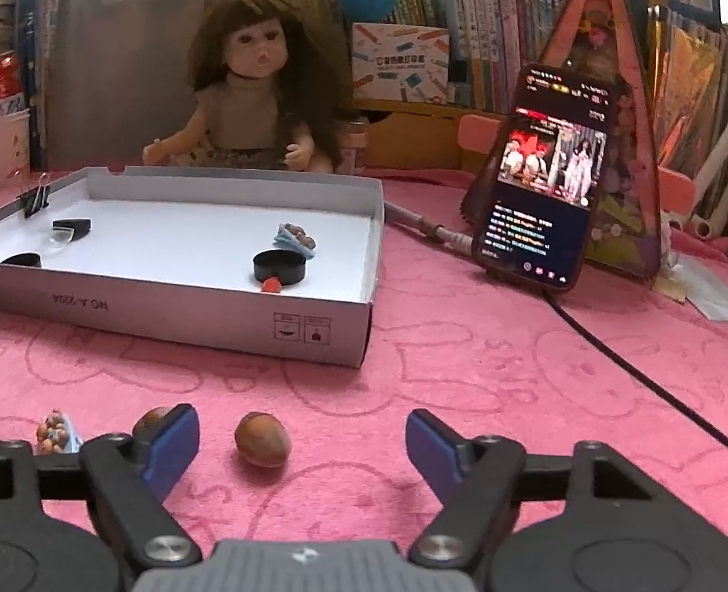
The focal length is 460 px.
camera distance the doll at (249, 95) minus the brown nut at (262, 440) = 11.5 inches
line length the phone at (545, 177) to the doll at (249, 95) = 12.3 inches
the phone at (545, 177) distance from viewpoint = 12.4 inches
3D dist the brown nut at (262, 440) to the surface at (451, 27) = 21.8 inches
